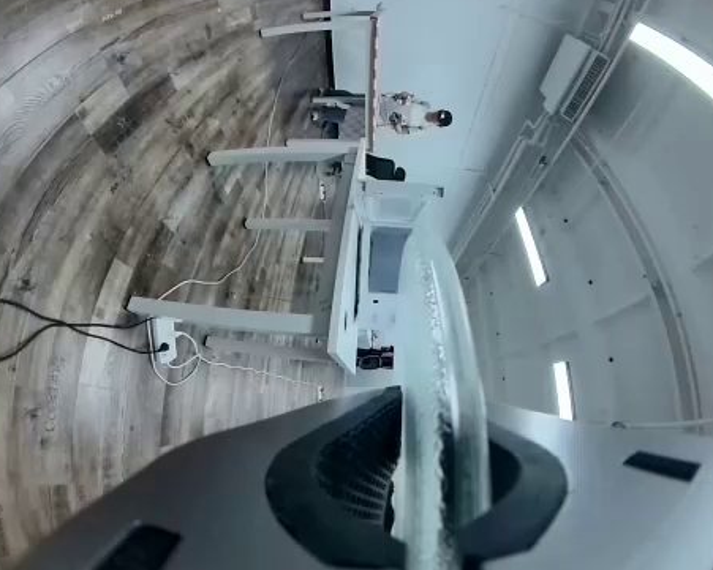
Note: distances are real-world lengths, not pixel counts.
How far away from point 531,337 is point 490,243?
2.058 m

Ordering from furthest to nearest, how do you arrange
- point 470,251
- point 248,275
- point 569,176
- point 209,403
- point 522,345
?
point 470,251 → point 522,345 → point 569,176 → point 248,275 → point 209,403

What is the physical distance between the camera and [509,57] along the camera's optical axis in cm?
180.7

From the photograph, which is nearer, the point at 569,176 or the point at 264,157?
the point at 264,157

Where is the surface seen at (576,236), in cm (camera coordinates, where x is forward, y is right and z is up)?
(240.9, 304.4, 66.5)

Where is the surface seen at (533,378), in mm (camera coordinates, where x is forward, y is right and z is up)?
(3304, 2997, -1718)

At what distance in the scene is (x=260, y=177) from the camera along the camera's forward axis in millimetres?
1484

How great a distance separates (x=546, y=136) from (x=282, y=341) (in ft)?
13.321

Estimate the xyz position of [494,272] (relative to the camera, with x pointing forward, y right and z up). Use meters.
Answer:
(4.854, 3.134, 0.265)

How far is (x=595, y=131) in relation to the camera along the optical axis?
164.3cm

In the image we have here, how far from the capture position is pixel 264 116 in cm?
136.9

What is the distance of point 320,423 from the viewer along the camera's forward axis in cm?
7.8

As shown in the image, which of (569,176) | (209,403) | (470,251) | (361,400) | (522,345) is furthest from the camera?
(470,251)

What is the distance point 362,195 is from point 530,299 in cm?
425.2

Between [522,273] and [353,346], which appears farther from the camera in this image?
[522,273]

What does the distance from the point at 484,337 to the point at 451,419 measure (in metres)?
6.046

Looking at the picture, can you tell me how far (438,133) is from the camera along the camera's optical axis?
9.970 feet

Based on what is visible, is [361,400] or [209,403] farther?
[209,403]

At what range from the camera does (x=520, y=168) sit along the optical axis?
286.5 centimetres

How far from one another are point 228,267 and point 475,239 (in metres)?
4.708

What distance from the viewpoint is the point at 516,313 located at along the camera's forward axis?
3935 millimetres

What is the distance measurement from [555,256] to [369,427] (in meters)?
4.152

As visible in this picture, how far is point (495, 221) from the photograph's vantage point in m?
3.965
